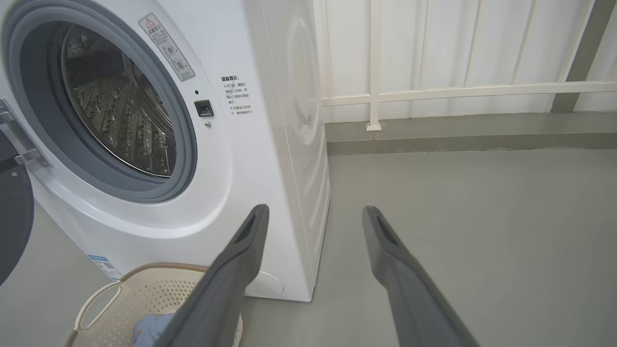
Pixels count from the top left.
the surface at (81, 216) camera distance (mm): 467
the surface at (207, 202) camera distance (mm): 403
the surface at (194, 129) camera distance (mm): 333
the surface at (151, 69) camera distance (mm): 292
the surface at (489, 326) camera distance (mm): 416
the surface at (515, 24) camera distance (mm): 826
